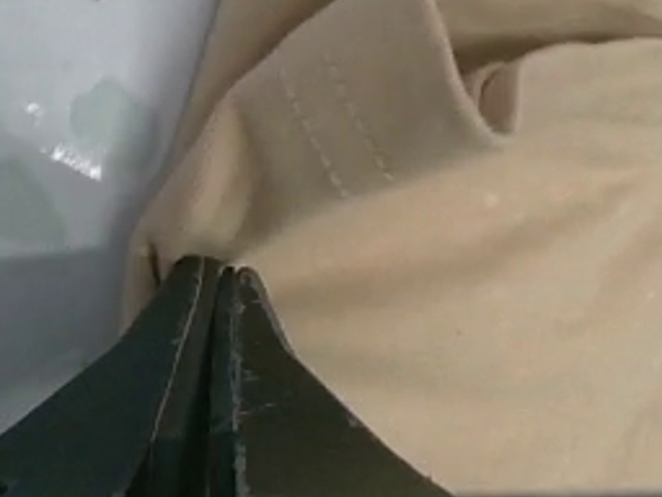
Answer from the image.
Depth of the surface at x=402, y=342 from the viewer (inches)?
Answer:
7.3
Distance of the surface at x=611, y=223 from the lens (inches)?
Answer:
8.4
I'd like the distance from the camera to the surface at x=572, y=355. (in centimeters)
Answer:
22.0
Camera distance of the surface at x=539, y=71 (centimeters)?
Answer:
17.5
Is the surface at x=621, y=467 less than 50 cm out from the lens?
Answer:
Yes
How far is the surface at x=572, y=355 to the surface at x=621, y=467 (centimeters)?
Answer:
4.5
